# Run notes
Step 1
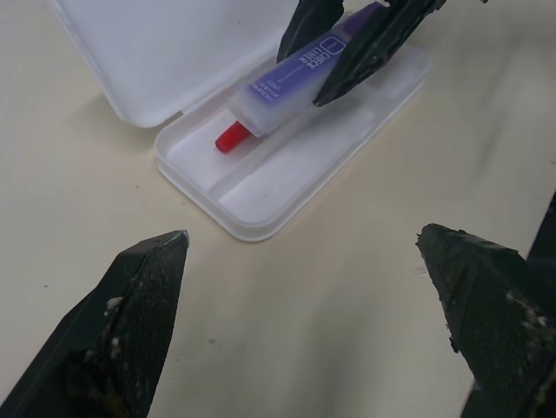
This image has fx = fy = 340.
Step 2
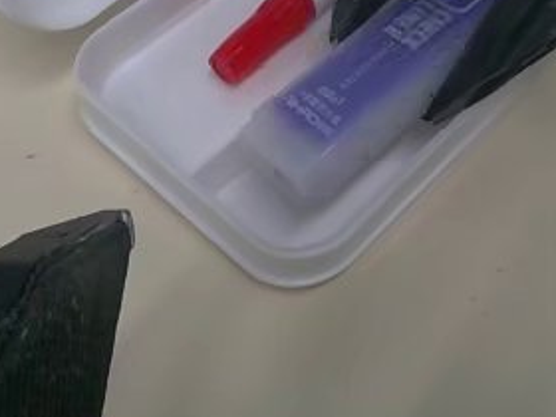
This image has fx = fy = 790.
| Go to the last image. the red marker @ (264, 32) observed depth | 21.0 cm |
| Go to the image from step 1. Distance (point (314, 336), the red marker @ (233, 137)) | 12.0 cm |
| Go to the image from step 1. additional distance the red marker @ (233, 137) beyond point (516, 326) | 14.3 cm |
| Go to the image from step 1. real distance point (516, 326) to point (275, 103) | 14.0 cm |
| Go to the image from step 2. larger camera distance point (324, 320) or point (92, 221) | Point (324, 320) |
